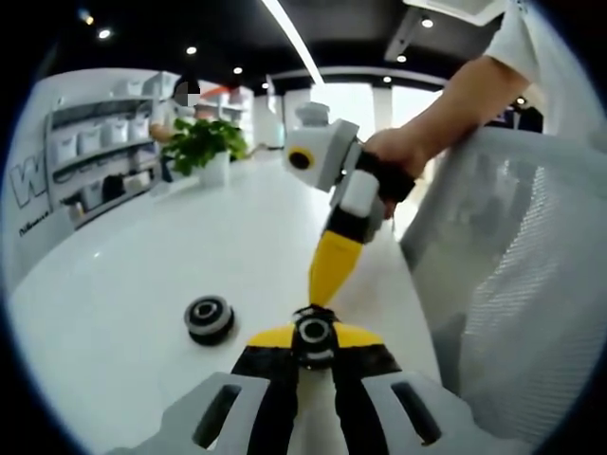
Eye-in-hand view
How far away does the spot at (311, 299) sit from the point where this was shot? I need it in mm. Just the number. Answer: 137
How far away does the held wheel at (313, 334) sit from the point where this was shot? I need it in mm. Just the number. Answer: 125
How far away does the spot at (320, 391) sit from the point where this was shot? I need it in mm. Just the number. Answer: 98
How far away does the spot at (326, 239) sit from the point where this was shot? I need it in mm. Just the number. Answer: 133
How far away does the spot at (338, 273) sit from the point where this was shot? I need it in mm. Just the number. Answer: 132
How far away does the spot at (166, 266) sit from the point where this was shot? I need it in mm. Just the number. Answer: 225
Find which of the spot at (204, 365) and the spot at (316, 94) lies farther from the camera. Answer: spot at (316, 94)
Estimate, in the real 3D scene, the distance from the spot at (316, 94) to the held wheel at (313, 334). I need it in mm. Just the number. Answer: 5504
